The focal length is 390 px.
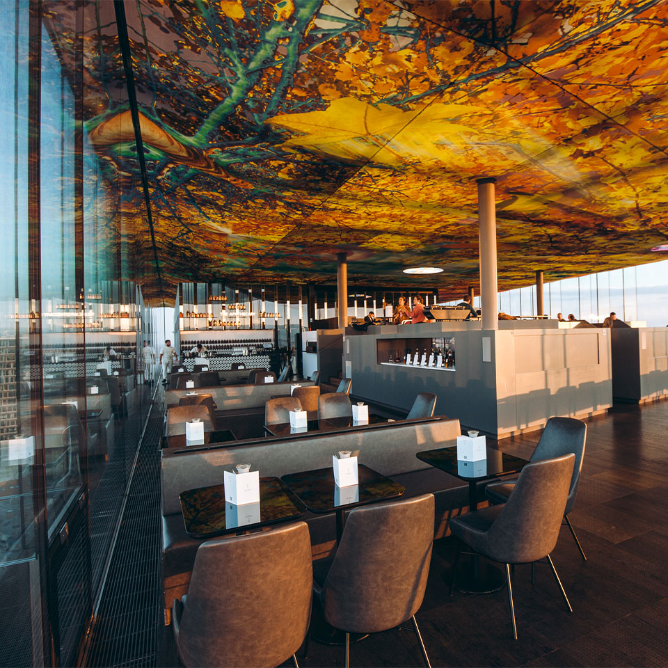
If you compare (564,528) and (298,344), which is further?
(298,344)

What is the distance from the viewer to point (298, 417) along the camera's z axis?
3670 mm

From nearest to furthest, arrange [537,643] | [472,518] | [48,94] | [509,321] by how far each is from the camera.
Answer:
[48,94] → [537,643] → [472,518] → [509,321]

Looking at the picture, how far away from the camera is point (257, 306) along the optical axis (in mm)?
17906

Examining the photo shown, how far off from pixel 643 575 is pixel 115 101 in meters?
5.45

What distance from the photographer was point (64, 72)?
1.85 meters

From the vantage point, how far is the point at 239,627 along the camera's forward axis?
4.20 feet

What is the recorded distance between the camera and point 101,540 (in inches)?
102

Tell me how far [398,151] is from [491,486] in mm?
4255

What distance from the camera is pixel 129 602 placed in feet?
7.64

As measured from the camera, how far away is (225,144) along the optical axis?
16.3 feet

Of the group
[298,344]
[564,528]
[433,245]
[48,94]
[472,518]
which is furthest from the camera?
[298,344]

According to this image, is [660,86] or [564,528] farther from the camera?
[660,86]

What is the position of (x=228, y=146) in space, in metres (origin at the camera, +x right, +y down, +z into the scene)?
(-1.37, -2.44, 5.02)

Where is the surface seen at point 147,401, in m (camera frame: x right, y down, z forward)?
(-4.13, 1.49, 8.56)

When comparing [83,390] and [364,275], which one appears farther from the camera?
[364,275]

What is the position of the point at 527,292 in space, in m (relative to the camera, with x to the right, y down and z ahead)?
(10.50, -2.24, 20.94)

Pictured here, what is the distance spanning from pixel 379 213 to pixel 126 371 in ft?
17.8

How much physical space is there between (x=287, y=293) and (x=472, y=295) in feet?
31.1

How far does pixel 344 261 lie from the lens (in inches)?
464

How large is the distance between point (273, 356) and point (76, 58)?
13069mm

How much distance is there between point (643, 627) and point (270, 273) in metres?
13.9

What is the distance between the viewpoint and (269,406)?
4.50 m
